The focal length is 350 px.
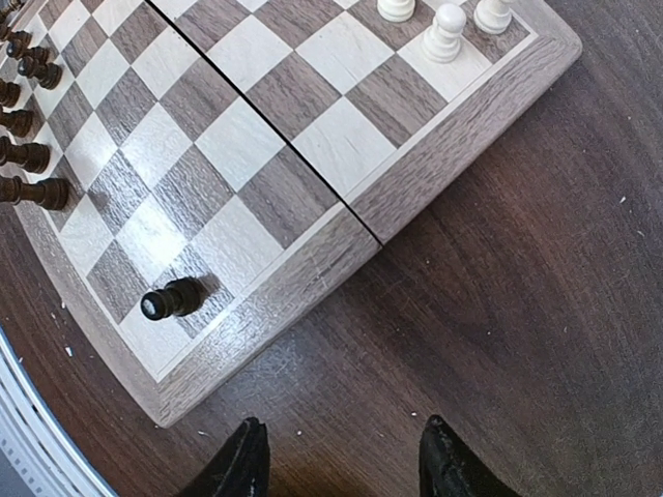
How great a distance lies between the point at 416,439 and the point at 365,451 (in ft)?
0.09

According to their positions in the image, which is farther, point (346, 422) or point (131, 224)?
point (346, 422)

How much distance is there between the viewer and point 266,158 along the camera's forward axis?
0.443 ft

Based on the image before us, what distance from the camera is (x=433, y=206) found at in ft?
0.51

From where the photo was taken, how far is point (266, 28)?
13.2 cm

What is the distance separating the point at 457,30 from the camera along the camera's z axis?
106mm

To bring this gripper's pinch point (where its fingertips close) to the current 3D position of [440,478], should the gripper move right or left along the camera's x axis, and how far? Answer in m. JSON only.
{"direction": "right", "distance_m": 0.024}

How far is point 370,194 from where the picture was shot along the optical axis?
0.13 m

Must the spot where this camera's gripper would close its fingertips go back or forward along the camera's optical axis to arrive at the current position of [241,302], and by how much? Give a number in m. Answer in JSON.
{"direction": "forward", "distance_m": 0.047}

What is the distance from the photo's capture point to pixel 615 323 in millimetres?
150

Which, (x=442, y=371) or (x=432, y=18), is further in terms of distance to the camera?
(x=442, y=371)

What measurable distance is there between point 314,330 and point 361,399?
42 mm

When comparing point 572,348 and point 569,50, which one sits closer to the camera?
point 569,50

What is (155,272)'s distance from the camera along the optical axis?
0.466ft

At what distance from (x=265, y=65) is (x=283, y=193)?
5.6cm

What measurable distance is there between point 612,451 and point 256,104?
28.9 centimetres

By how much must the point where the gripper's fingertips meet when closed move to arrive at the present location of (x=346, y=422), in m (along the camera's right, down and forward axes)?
(0.003, 0.036, 0.073)

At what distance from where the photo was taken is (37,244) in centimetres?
14.8

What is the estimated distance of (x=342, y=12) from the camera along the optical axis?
0.13 metres

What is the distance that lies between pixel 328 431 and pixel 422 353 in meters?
0.06

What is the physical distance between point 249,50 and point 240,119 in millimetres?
33

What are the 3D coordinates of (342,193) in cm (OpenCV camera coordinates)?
(0.2, -2.0, 13.3)

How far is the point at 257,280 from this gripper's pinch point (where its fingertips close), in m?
0.07

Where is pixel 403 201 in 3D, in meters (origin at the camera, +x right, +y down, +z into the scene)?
(0.025, -0.017, 0.132)

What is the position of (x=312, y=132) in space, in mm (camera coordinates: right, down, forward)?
(-10, -45, 133)
